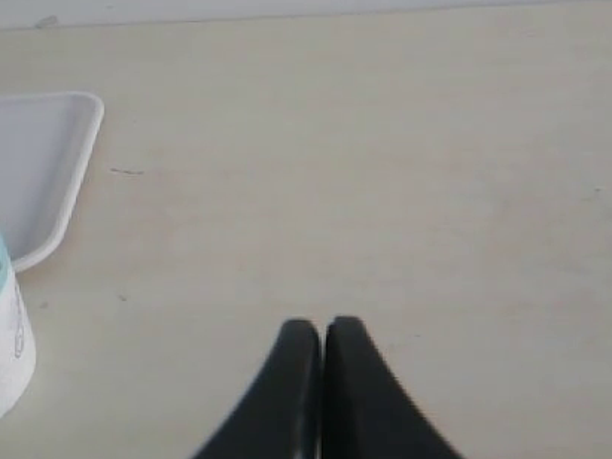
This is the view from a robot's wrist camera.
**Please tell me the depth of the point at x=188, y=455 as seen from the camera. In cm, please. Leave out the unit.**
31.8

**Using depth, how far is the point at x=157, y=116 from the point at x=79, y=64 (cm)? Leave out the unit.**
12.2

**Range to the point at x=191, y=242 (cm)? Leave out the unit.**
42.7

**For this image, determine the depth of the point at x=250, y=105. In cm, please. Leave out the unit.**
54.9

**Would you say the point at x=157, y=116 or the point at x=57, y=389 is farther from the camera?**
point at x=157, y=116

